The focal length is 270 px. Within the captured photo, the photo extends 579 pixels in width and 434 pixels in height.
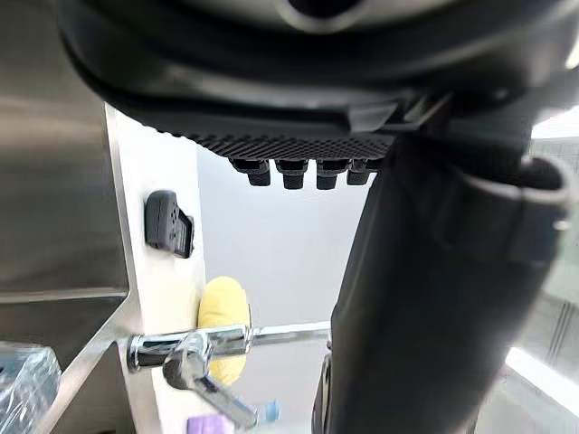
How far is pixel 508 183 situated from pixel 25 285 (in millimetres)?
376

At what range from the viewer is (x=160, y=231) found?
372 millimetres

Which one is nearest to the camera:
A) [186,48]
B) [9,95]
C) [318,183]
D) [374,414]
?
[186,48]

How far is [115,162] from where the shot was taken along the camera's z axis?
278mm

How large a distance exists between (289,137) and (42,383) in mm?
158

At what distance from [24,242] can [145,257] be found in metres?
0.125

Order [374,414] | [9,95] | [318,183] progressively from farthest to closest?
[9,95]
[318,183]
[374,414]

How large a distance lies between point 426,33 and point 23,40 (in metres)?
0.352

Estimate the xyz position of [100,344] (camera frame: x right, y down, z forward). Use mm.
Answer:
(-173, 98, 230)

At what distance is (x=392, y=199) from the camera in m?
0.053

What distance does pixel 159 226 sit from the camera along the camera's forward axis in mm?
373

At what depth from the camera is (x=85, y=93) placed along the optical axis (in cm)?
25.3

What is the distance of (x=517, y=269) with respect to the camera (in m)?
0.045

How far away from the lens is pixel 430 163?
0.047 meters

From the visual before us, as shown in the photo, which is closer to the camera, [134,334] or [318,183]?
[318,183]

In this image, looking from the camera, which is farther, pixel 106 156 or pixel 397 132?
pixel 106 156

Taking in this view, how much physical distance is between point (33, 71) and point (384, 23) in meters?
0.338

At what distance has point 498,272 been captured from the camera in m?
0.046

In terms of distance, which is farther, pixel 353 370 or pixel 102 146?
pixel 102 146

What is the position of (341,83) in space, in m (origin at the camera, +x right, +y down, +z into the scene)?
(0.007, -0.025, 0.045)

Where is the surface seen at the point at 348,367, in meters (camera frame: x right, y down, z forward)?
(0.011, 0.033, 0.064)

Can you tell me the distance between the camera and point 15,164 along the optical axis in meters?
0.240

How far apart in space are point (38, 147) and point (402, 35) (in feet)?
1.097
